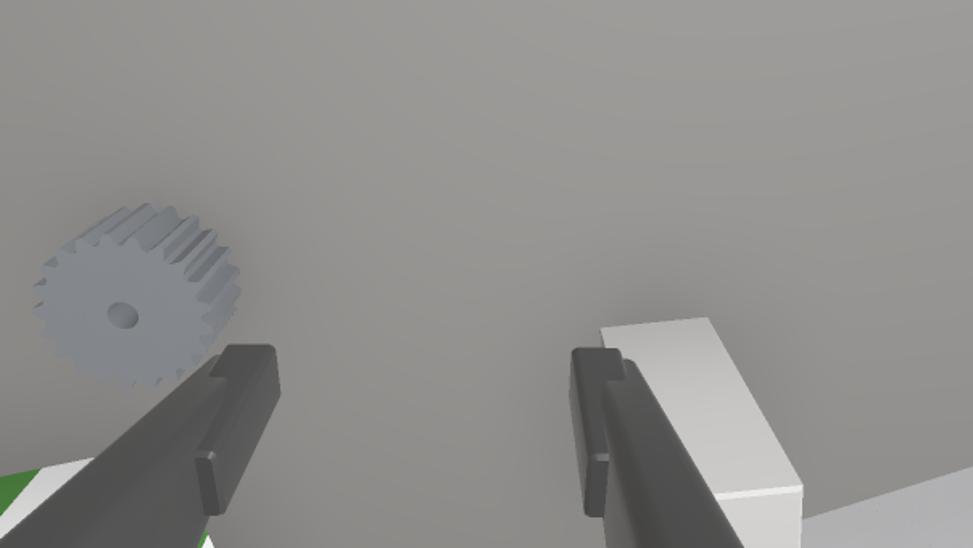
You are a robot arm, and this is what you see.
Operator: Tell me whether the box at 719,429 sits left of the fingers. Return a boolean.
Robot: False
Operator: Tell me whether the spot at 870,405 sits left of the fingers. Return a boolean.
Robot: False
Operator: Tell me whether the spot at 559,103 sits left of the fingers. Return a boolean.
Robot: False
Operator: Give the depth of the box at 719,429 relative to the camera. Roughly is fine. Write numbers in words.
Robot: Six inches.
